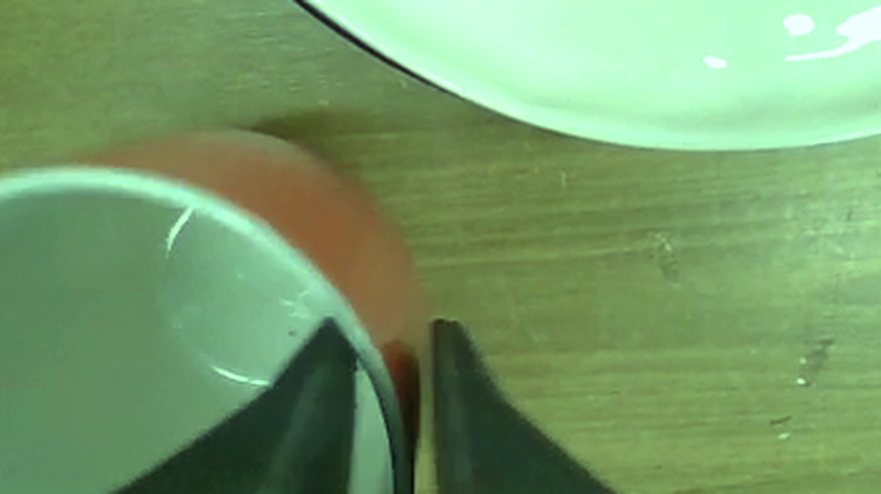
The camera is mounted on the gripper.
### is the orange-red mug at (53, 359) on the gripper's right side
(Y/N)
N

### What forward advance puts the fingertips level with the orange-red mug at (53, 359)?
Around 1.2 centimetres

